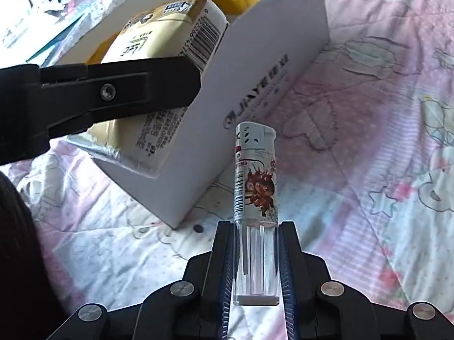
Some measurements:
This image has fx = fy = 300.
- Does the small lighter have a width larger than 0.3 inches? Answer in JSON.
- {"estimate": true}
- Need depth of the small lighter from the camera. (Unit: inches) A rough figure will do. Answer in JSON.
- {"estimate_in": 5}
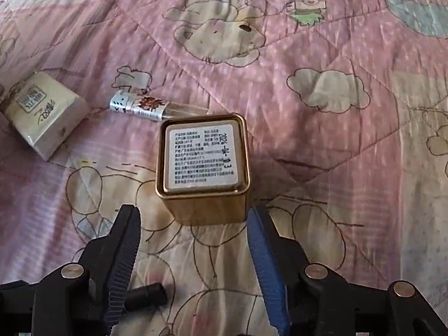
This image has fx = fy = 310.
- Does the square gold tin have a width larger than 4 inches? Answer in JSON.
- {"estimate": false}
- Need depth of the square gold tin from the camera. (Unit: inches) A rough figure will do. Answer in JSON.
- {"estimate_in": 6}
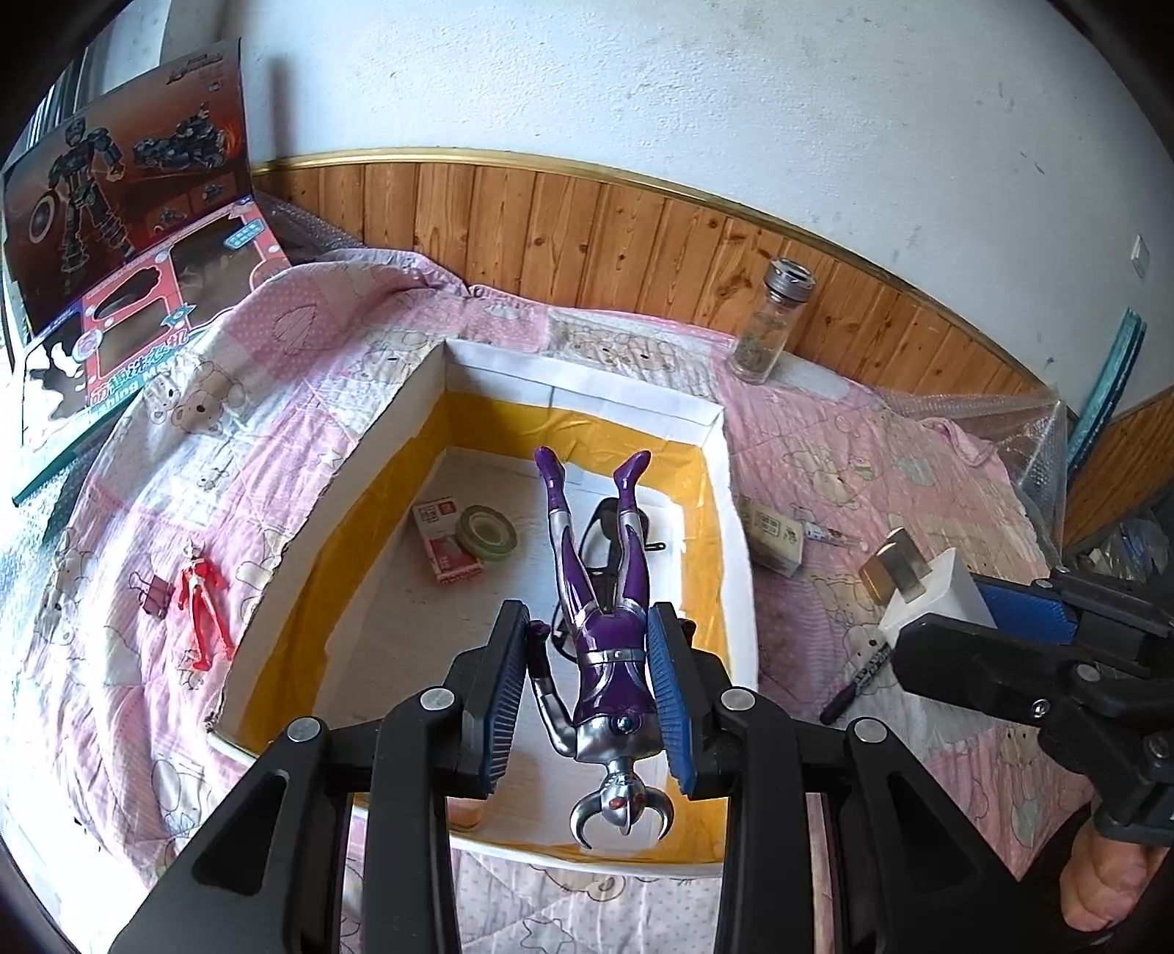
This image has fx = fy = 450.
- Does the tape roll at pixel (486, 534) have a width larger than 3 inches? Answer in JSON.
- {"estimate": false}
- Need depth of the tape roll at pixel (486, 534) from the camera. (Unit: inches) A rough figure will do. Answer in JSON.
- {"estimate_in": 13}
